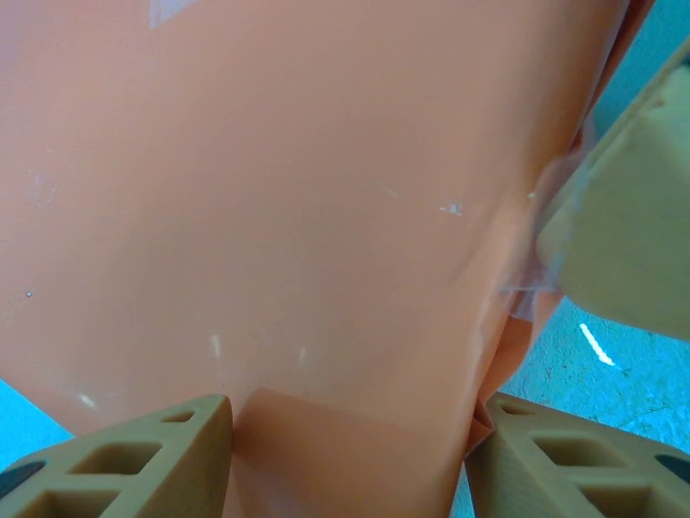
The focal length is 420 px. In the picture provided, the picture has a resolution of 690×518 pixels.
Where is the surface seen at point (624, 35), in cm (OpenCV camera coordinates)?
(5.3, -4.1, 7.8)

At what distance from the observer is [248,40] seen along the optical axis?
10.5 centimetres

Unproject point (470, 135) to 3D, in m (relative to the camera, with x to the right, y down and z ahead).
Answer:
(0.024, -0.023, 0.079)

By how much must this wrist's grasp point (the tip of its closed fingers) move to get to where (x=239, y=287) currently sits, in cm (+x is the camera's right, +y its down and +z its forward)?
(-2.4, -2.7, 0.3)

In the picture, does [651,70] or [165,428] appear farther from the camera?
[651,70]

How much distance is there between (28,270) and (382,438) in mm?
120

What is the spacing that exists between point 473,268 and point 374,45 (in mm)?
52

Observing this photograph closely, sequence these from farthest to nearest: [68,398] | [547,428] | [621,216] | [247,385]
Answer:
[68,398] > [247,385] > [547,428] > [621,216]

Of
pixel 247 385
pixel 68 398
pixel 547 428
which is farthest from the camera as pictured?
pixel 68 398

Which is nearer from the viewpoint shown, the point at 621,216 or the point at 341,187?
the point at 621,216

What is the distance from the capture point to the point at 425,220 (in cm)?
8.0

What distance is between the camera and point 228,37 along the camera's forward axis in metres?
0.108

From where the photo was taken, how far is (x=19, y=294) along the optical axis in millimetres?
130

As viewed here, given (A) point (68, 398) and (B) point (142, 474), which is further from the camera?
(A) point (68, 398)

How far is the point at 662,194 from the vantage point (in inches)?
1.74

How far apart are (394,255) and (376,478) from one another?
41 millimetres

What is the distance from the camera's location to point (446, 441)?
73mm

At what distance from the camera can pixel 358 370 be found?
0.081 meters

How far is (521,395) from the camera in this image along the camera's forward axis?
0.440 ft

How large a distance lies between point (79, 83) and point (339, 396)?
12.3cm

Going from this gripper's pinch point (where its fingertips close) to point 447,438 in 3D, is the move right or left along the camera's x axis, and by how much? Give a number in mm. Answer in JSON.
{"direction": "right", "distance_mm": 18}

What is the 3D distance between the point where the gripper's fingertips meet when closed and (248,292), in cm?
3.4

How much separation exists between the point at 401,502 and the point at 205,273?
0.213 feet

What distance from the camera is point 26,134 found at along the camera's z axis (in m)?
0.135

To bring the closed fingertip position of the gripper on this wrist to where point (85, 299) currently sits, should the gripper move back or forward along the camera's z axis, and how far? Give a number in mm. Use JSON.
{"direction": "forward", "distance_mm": 24}

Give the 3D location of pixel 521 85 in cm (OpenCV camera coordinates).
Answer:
(3.3, -3.1, 7.6)

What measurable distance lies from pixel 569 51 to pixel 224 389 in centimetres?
9.7
